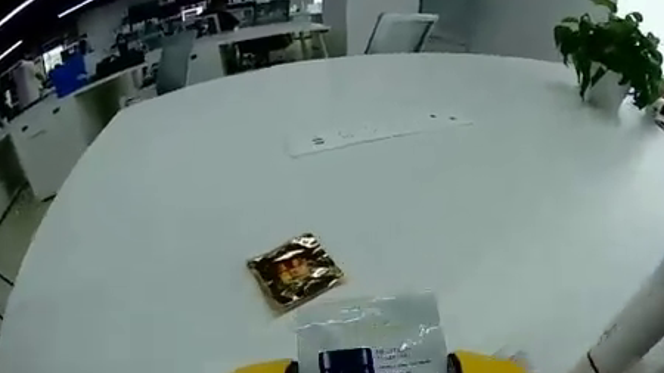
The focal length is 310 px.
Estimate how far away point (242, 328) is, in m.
0.202
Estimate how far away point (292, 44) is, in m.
2.852
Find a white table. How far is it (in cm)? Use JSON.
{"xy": [484, 202], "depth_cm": 31.8}
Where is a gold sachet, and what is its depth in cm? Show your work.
Position in the image: (295, 272)
Endpoints: (261, 289), (328, 253)
Apparent size = √((328 − 261)² + (289 − 253)²) = 76 px
Real size ≈ 6.3 cm
Distance = focal length × real size / apparent size = 310 × 6.3 / 76 = 25.7 cm
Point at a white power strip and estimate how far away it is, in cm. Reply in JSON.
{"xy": [374, 133], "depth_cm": 44.1}
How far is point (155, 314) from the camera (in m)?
0.201
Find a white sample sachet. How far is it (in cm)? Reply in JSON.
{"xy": [374, 351], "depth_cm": 11.2}
